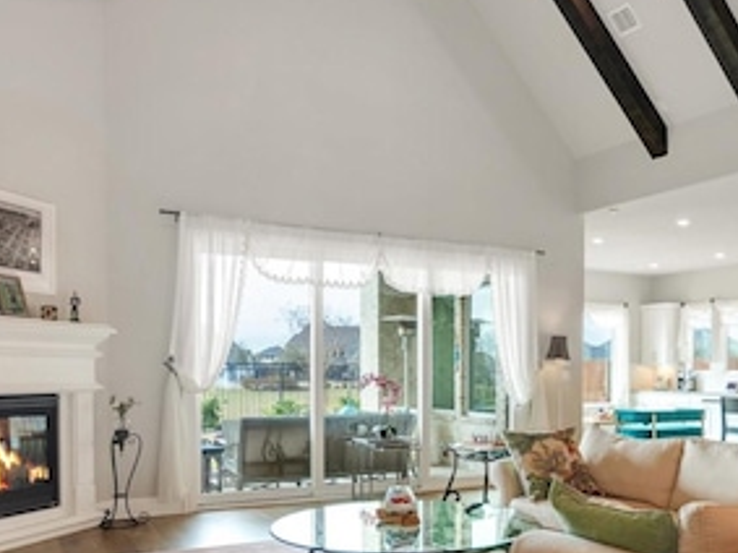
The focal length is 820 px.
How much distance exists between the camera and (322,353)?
23.9 ft

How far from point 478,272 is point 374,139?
1.60m

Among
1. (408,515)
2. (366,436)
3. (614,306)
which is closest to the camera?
(408,515)

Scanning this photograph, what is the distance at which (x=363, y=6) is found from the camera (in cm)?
767

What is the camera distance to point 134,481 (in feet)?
21.1

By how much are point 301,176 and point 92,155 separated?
166cm

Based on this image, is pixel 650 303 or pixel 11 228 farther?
pixel 650 303

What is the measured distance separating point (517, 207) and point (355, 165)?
1813 millimetres

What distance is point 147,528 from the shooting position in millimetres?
5915

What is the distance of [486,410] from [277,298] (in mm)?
2469

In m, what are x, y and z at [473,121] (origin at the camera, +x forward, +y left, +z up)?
(8.13, -1.05, 1.50)

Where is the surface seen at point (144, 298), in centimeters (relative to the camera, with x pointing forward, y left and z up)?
(656, 168, -19)

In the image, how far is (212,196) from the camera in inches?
271

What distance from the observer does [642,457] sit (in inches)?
178

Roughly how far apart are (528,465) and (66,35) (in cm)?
440

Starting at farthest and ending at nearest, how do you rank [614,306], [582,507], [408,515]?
[614,306] → [408,515] → [582,507]

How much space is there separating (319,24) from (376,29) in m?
0.56

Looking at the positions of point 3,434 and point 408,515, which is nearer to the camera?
point 408,515

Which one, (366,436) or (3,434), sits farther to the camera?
(366,436)

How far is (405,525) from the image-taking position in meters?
3.70

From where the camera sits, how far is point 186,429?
21.4 feet

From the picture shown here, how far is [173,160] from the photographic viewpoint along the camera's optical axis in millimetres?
6767

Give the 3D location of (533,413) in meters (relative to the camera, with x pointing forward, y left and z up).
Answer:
(8.22, -1.70, -1.41)
